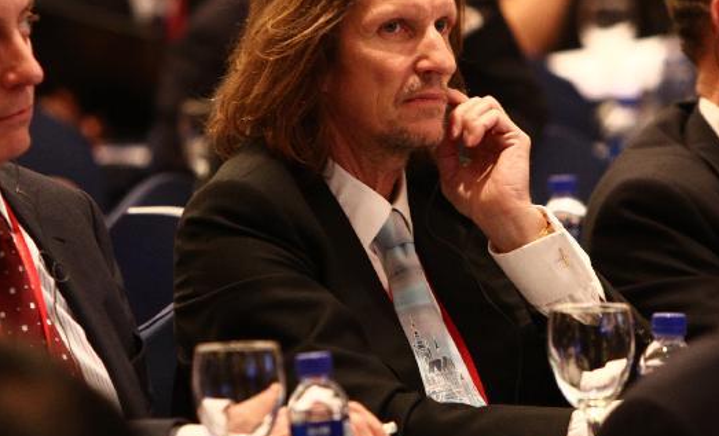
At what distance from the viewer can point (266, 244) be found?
6.26 m

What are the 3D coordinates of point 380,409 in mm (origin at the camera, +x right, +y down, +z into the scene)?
(32, 300, 5919)

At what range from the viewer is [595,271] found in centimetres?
690

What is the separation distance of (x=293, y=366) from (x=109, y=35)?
300 inches

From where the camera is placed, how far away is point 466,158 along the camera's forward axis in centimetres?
688

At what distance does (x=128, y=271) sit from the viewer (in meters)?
7.67

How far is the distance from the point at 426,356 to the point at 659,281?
680 millimetres

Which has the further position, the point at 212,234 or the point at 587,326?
the point at 212,234

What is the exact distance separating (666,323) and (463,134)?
1032 mm

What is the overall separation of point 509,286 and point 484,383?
229 millimetres

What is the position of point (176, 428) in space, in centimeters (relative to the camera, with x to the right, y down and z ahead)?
(-26, 30, 541)

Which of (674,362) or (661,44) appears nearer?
(674,362)

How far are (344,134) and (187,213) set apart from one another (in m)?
0.42

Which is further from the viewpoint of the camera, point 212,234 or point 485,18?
point 485,18

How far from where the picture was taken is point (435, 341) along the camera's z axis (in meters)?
6.51

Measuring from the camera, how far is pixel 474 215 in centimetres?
674

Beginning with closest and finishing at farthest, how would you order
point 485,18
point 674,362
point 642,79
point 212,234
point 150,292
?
point 674,362
point 212,234
point 150,292
point 485,18
point 642,79

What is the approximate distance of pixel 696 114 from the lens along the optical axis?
299 inches

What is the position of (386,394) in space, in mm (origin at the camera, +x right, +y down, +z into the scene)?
(43, 278, 5958)

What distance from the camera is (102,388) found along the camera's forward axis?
6020mm

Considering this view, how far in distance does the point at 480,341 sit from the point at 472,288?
0.12 metres

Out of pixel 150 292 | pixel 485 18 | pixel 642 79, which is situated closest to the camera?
pixel 150 292

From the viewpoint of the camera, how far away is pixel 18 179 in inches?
256
